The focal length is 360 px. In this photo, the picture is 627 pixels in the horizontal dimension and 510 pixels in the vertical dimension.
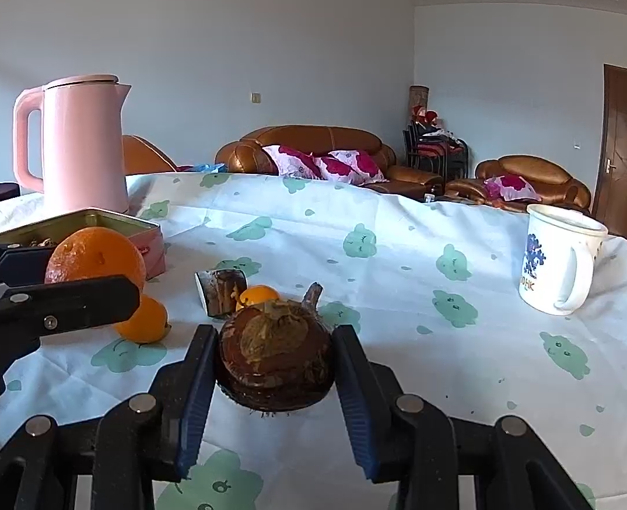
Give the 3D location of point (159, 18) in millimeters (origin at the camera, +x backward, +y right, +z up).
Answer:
(-2117, -1131, 1813)

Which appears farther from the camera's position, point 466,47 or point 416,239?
point 466,47

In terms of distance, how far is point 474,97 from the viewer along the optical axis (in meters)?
3.837

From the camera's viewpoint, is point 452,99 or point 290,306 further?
point 452,99

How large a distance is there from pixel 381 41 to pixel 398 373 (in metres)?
4.503

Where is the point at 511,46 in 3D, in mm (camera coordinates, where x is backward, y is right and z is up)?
(-3285, 2472, 2433)

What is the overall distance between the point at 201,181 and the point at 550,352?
0.526 metres

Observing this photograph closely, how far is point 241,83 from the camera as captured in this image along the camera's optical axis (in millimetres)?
2788

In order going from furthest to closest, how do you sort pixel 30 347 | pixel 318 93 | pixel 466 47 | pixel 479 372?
pixel 466 47, pixel 318 93, pixel 479 372, pixel 30 347

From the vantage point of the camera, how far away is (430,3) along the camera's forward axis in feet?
12.414

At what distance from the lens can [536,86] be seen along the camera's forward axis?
3227mm

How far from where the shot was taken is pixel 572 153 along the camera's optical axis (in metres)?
3.129

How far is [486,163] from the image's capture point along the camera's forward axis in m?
3.673

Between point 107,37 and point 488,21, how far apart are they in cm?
420.3

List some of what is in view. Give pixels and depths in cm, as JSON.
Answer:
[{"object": "table", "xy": [444, 366], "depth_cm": 23.5}, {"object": "brown taro root", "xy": [276, 363], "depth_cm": 10.1}, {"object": "white mug", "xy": [560, 258], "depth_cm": 29.0}, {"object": "pink kettle", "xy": [82, 144], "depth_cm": 40.4}]

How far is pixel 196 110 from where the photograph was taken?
260.3 centimetres

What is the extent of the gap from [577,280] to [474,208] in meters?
0.214

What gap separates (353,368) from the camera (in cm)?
9.6
